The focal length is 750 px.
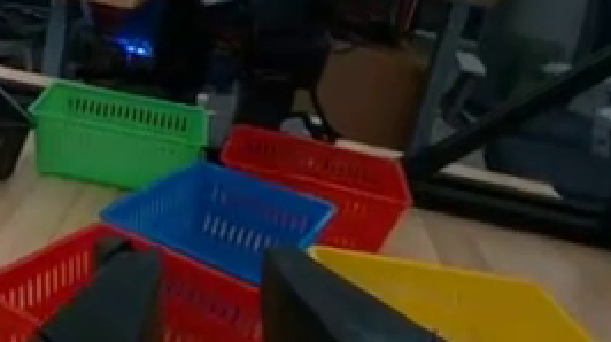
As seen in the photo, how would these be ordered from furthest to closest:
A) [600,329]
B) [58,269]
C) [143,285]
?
[600,329], [58,269], [143,285]

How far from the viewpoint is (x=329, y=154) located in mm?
710

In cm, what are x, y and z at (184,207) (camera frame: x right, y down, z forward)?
(-9.6, 2.9, 58.3)

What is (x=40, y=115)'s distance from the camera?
0.62 m

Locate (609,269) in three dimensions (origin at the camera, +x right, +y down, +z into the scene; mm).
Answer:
(276, 92, 764)

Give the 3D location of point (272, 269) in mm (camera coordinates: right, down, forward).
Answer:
(-5, 13, 100)

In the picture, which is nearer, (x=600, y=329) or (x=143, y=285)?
(x=143, y=285)

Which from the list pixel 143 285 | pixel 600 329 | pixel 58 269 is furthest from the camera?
pixel 600 329

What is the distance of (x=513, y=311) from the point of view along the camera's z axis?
0.51m

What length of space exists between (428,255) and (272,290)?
0.60m

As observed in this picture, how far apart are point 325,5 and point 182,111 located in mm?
264

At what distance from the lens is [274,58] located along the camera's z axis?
0.70 meters

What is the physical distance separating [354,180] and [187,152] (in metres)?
0.16

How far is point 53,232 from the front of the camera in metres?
0.54

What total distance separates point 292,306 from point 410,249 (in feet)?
1.99

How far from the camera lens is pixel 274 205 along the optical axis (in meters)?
0.59

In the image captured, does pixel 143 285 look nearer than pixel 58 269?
Yes

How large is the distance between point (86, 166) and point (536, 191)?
0.51m

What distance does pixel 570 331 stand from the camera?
47.8 centimetres

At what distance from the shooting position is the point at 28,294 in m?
0.38

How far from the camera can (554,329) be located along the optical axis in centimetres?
49.0

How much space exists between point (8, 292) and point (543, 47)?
311.9cm
